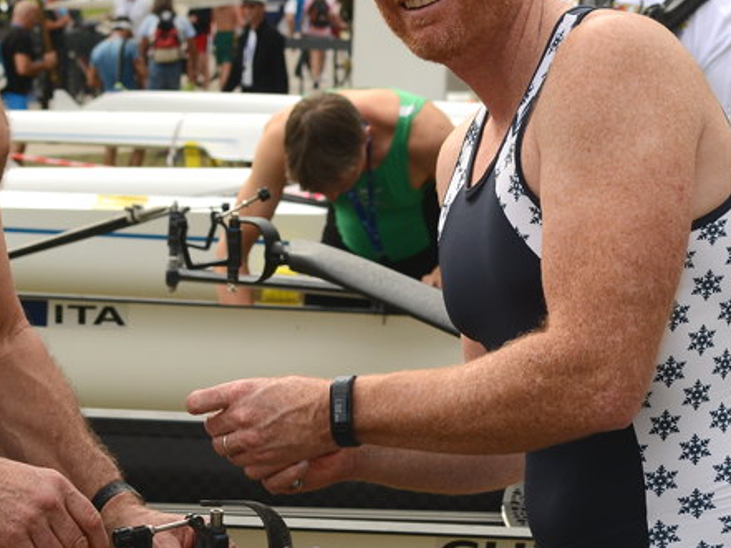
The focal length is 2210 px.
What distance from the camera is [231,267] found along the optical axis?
5.59 metres

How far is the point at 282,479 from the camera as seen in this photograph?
107 inches

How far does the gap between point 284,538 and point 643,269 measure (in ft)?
2.46

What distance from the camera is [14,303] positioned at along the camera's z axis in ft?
9.76

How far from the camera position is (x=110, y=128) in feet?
45.0

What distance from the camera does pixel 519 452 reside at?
7.91 feet

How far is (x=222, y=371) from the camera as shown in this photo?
24.3 feet

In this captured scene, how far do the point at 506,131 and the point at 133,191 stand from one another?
8136mm

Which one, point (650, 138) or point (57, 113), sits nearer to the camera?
point (650, 138)

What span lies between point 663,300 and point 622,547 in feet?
1.12

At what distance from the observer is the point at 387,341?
709cm

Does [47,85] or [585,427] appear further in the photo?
[47,85]

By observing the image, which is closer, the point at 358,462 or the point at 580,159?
the point at 580,159

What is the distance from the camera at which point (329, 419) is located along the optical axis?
8.31 feet

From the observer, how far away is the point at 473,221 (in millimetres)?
2473

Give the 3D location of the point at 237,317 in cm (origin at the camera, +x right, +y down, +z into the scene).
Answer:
(-43, 14, 736)

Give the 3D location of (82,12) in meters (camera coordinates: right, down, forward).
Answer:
(-4.07, -3.76, 31.67)

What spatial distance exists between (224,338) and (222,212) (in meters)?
0.97

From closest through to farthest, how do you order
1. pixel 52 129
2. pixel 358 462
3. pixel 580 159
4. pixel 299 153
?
pixel 580 159 < pixel 358 462 < pixel 299 153 < pixel 52 129

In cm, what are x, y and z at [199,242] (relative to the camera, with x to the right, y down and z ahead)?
(-66, -13, 878)

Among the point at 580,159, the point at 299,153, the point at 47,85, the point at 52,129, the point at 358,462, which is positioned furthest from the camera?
the point at 47,85

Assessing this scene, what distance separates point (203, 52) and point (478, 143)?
2968cm

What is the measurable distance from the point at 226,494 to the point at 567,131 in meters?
3.37
